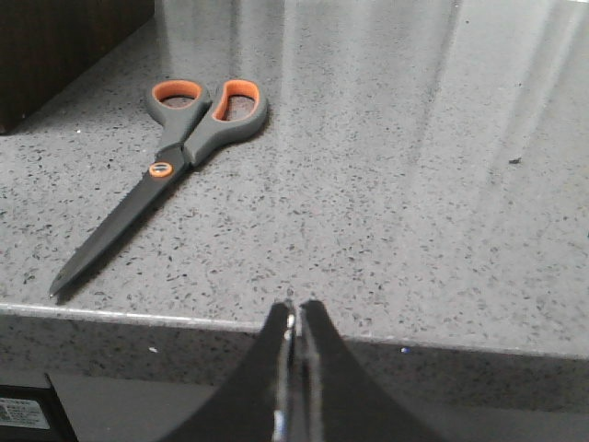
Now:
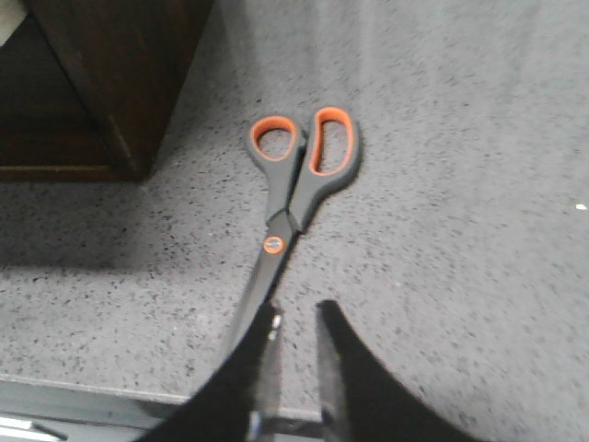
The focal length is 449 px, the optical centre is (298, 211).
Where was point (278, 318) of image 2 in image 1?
[155, 235]
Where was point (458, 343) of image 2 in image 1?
[355, 257]
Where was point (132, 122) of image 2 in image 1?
[18, 49]
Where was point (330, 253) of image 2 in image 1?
[225, 187]
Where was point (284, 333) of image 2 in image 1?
[160, 248]
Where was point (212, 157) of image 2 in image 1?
[105, 110]
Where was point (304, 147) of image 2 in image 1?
[208, 104]
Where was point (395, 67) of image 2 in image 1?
[306, 68]
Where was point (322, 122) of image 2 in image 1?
[230, 94]
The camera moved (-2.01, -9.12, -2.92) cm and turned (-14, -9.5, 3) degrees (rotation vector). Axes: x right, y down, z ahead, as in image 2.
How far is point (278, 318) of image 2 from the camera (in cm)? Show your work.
Same point in image 1: (155, 235)
Lens distortion: small
Corrected for the turn = (155, 235) rotated by (14, 9.5, -3) degrees = (231, 131)
Shift in y = 131 − 318 = -187 px
Pixels from centre = 131 − 211 = -80 px
Depth = (focal length × move down − pixels from centre × move ahead) / shift = (449 × (-9.12) − (-80) × (-2.92)) / (-187) = (-4094.88 − 233.6) / (-187) = -4328.48 / (-187) = 23.1 cm
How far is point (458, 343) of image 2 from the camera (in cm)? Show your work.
Same point in image 1: (355, 257)
Lens distortion: small
Corrected for the turn = (355, 257) rotated by (14, 9.5, -3) degrees = (433, 141)
Shift in y = 141 − 343 = -202 px
Pixels from centre = 141 − 211 = -70 px
Depth = (focal length × move down − pixels from centre × move ahead) / shift = (449 × (-9.12) − (-70) × (-2.92)) / (-202) = (-4094.88 − 204.4) / (-202) = -4299.28 / (-202) = 21.3 cm
